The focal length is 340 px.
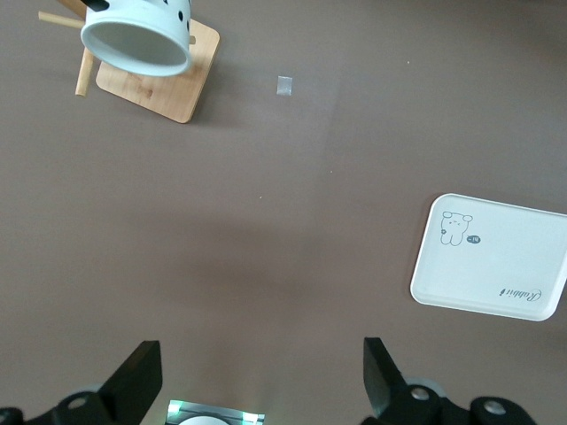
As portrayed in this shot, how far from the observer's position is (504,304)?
68.1 cm

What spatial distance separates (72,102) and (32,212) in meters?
0.208

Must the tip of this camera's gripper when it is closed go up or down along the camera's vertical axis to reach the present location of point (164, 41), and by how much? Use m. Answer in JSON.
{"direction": "up", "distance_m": 0.227}

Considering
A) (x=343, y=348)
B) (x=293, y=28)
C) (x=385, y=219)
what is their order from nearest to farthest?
(x=293, y=28)
(x=385, y=219)
(x=343, y=348)

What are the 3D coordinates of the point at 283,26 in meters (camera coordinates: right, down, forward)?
(-0.005, -0.313, 0.561)

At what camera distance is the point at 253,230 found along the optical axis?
62.8 centimetres

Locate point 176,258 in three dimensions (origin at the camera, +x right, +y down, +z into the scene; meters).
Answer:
(-0.202, 0.077, 0.632)

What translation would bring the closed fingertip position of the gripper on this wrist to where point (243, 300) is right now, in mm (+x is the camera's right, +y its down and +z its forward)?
(-72, 99, 490)

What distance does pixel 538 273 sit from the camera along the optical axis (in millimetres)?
670

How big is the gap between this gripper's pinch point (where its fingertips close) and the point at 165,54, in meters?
0.299

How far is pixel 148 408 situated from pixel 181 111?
20.59 inches

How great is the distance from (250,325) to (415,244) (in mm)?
351

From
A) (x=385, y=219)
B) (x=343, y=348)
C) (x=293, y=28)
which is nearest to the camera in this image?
(x=293, y=28)

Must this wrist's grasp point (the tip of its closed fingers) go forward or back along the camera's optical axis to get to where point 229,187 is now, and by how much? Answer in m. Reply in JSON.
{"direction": "forward", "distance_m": 0.446}

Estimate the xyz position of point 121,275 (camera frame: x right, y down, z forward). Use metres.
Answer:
(-0.306, 0.111, 0.635)

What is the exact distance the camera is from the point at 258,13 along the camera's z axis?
0.556 m

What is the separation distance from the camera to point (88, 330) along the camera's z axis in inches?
25.74

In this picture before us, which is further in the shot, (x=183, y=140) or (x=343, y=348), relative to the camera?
(x=343, y=348)

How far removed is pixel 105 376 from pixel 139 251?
275mm

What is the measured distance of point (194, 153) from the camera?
596 mm

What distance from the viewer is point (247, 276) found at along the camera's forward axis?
645mm

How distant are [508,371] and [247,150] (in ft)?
2.300

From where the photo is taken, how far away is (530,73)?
593mm

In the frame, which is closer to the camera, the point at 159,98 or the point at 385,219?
the point at 159,98

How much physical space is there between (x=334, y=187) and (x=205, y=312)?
34.0 centimetres

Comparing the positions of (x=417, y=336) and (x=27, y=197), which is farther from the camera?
(x=417, y=336)

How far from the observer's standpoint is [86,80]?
1.123 ft
